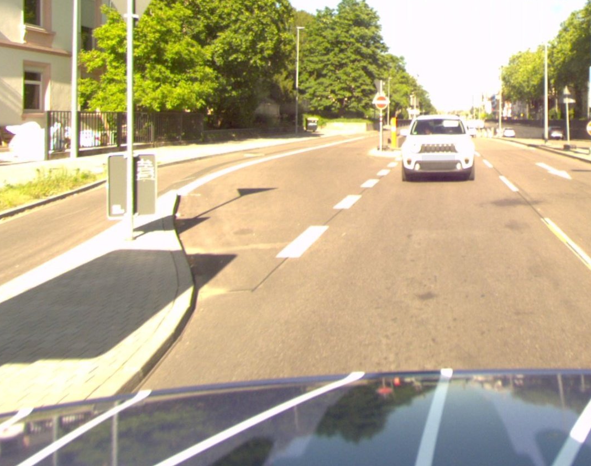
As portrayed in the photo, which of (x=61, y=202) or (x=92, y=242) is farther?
(x=61, y=202)

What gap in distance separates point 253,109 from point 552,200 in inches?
1035

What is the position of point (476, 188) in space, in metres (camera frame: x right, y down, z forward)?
(4.17, -0.90, 11.19)

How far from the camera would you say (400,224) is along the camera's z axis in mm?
7838

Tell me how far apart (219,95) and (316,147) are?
224 inches

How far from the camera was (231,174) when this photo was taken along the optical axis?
15790 mm

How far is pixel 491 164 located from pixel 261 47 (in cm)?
1488

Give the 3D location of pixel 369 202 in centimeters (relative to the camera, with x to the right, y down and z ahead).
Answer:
(148, -56, 1008)

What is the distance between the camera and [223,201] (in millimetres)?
10760

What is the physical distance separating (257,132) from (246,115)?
90.8 inches

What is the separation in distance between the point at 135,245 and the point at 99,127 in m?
22.4

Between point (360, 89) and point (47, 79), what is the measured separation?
32.0 meters

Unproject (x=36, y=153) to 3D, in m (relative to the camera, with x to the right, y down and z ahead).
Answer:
(-7.67, -2.71, 18.65)

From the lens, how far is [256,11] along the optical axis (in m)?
28.4

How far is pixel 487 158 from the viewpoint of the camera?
1963 centimetres

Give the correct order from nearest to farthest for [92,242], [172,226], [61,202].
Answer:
[92,242] → [172,226] → [61,202]

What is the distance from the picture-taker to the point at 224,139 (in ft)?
98.0

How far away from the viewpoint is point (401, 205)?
950cm

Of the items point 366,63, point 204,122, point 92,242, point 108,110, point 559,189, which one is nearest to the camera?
point 92,242

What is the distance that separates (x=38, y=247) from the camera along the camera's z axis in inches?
315

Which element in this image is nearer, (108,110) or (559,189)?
(559,189)

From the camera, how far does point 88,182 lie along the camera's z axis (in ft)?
44.8

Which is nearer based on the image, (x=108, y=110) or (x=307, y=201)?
(x=307, y=201)
